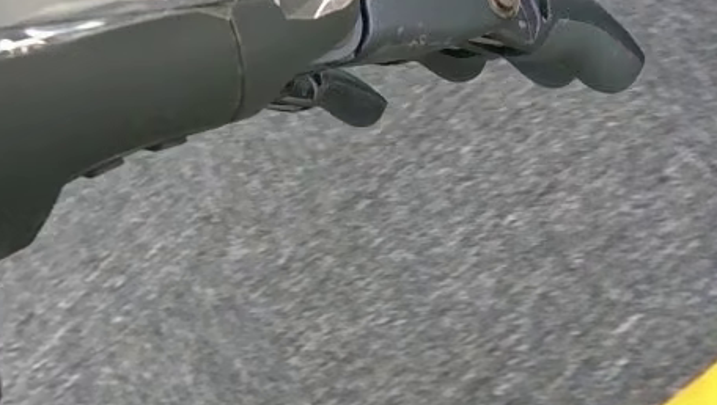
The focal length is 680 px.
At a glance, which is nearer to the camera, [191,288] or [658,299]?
[658,299]

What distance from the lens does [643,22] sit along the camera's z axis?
1.973ft

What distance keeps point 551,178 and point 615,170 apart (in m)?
0.059

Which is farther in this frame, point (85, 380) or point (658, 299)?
point (85, 380)

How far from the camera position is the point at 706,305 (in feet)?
1.744

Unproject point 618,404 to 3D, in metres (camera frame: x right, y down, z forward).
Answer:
(0.222, 0.173, 0.547)

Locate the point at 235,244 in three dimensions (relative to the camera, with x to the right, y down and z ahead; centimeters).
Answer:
(-12.6, 4.4, 74.2)

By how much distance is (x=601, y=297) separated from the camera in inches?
22.46

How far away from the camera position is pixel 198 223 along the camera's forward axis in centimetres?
76.7

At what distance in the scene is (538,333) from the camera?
58.8 cm

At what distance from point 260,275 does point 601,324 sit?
0.349m

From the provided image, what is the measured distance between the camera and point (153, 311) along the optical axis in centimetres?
77.0

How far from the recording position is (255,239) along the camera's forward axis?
2.405ft

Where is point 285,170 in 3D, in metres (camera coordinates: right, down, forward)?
(-0.073, -0.033, 0.734)

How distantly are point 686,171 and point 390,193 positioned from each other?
0.918 feet

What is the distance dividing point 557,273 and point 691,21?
26.1cm

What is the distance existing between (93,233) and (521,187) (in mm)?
496

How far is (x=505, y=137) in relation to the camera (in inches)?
25.11

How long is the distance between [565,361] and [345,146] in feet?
1.011

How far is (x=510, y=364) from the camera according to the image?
59.4 cm
